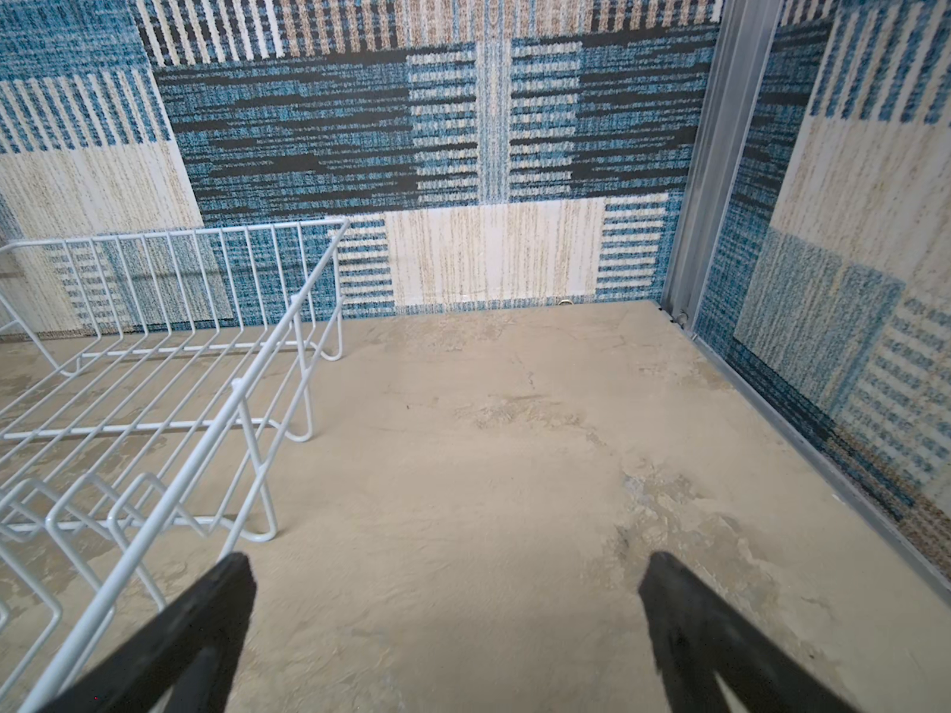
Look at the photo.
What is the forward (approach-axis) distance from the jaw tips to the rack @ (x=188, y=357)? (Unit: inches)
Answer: 12.6 in.
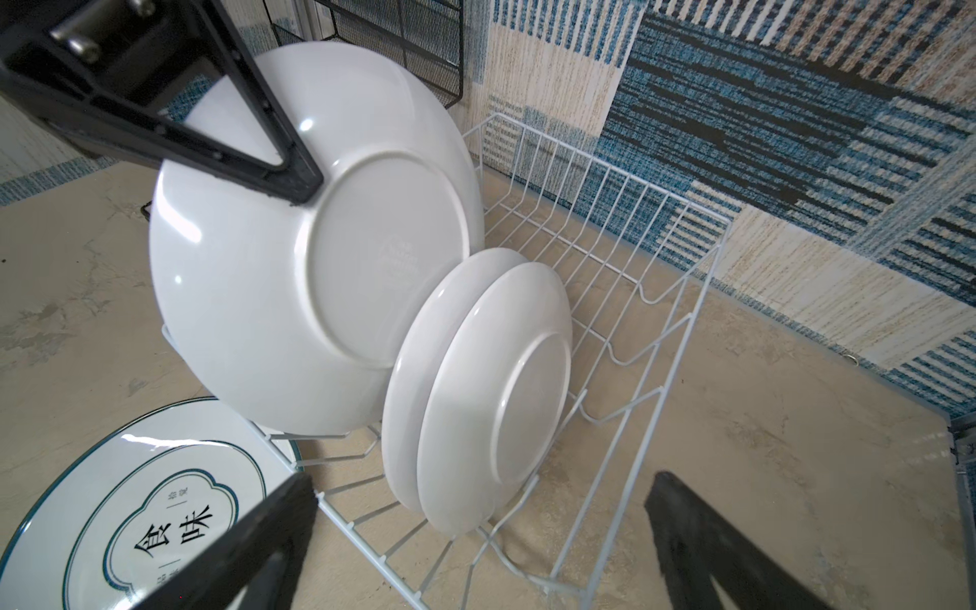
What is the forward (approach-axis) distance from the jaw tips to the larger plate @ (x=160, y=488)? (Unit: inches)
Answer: 5.2 in.
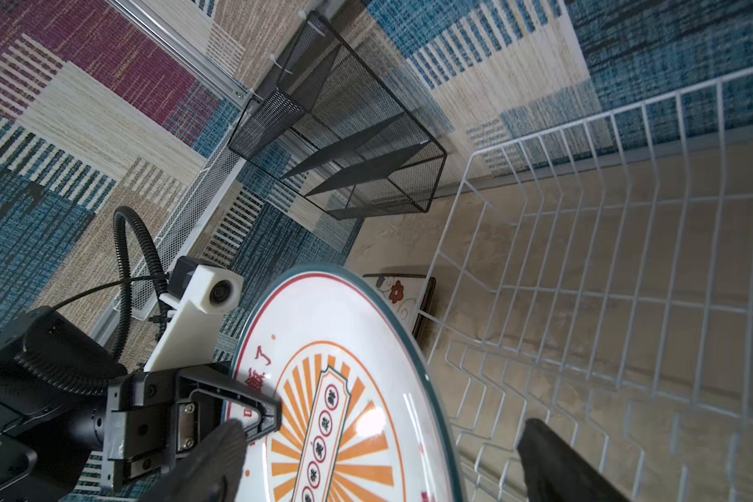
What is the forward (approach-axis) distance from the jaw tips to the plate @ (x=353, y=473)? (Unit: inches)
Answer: 1.0 in.
